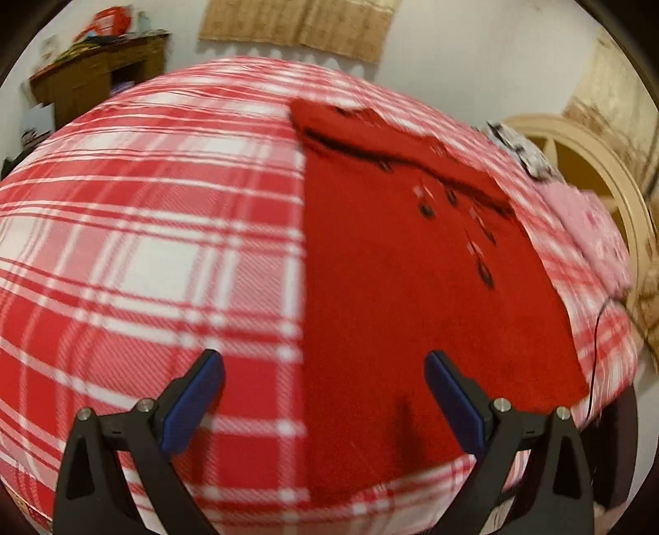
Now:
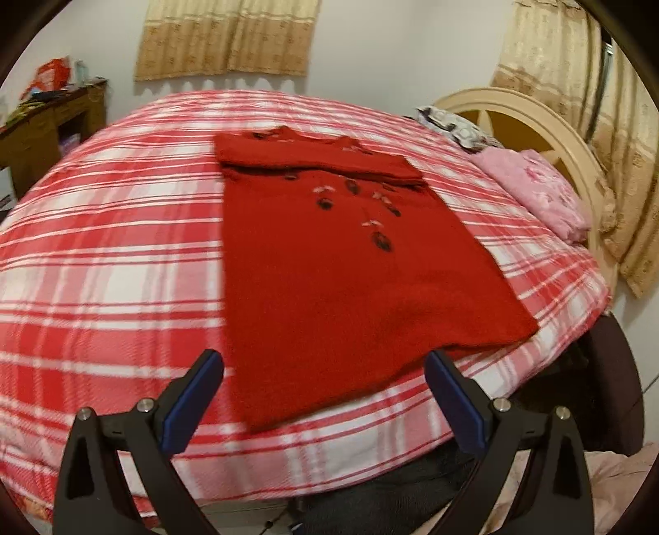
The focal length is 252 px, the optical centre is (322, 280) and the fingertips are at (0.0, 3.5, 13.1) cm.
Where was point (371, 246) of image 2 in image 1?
[475, 276]
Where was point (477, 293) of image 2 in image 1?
[553, 347]
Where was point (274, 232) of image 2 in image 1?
[373, 234]
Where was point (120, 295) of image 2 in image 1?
[149, 283]
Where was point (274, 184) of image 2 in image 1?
[368, 172]
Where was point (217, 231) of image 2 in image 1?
[296, 215]
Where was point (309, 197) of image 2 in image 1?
[408, 198]
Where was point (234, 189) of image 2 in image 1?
[319, 167]
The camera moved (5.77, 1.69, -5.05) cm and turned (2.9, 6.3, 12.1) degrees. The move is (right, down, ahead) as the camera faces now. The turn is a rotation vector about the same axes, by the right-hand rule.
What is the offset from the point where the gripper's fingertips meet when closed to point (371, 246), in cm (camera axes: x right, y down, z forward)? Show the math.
Same point in image 1: (475, 276)
Lens distortion: too large to triangulate
Estimated depth ≈ 25.1 cm
Right of the camera ≈ 5.0 cm
Down from the camera ≈ -3.5 cm
Offset = (right, down, depth) − fingertips = (5.0, -3.5, 25.1) − (0.0, 3.5, 13.1) = (5.0, -7.0, 12.0) cm
Would closing now pinch that exact spot? no
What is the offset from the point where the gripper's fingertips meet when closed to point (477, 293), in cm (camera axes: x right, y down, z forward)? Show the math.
Same point in image 1: (553, 347)
Lens distortion: too large to triangulate
Estimated depth ≈ 25.0 cm
Right of the camera ≈ 17.9 cm
Down from the camera ≈ 1.5 cm
Offset = (right, down, depth) − fingertips = (17.9, 1.5, 25.0) − (0.0, 3.5, 13.1) = (17.9, -2.0, 11.9) cm
Would closing now pinch that exact spot? no
